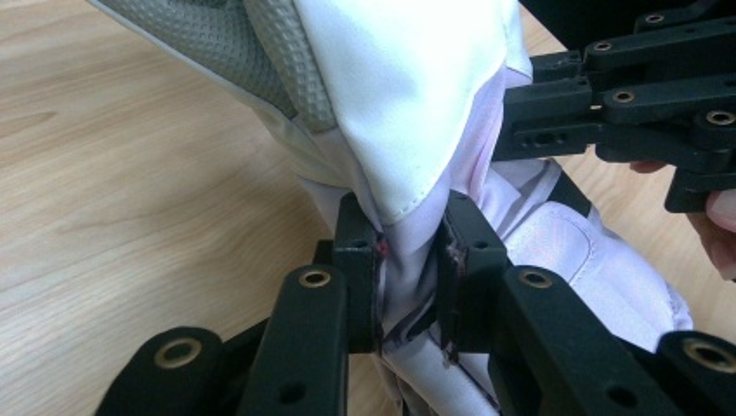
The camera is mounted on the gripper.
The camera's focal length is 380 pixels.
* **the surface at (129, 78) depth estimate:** 0.200 m
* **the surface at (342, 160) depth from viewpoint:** 0.080 m
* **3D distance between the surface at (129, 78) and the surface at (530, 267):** 0.220 m
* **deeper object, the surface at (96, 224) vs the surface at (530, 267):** The surface at (96, 224)
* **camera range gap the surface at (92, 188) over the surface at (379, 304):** 0.081 m
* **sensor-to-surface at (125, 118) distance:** 0.190 m
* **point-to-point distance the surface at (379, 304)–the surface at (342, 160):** 0.035 m
